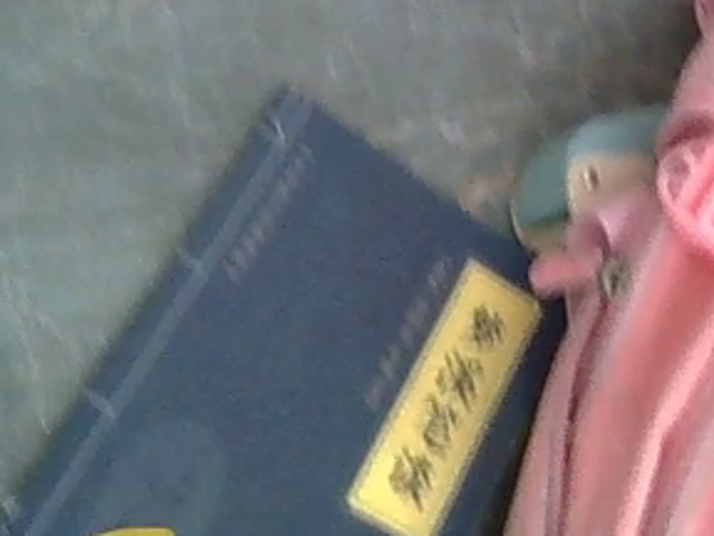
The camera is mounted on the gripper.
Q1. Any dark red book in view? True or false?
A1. false

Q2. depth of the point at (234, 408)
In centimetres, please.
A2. around 30.6 centimeters

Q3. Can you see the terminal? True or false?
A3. false

